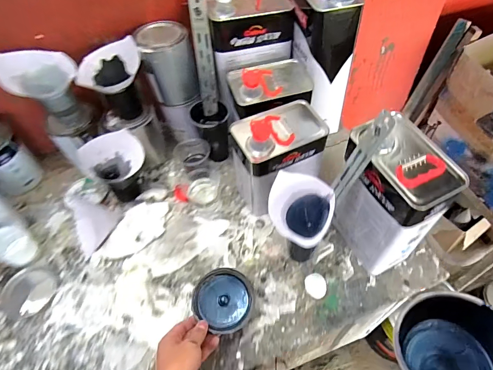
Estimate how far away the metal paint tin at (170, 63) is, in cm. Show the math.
Endpoints: (157, 21), (181, 105)
Physical size ≈ 18.8 cm
Size in the image = √((181 − 157)² + (105 − 21)²) = 87 px
Focal length ≈ 330 px
Depth = focal length × physical size ÷ size in the image = 330 × 18.8 ÷ 87 = 71.3 cm
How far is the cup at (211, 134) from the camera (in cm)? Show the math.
Endpoints: (218, 102), (219, 162)
Physical size ≈ 13.9 cm
Size in the image = √((219 − 218)² + (162 − 102)²) = 60 px
Depth = focal length × physical size ÷ size in the image = 330 × 13.9 ÷ 60 = 76.5 cm
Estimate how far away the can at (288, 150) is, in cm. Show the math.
Endpoints: (233, 166), (328, 133)
Physical size ≈ 20.8 cm
Size in the image = √((328 − 233)² + (166 − 133)²) = 101 px
Depth = focal length × physical size ÷ size in the image = 330 × 20.8 ÷ 101 = 68.0 cm
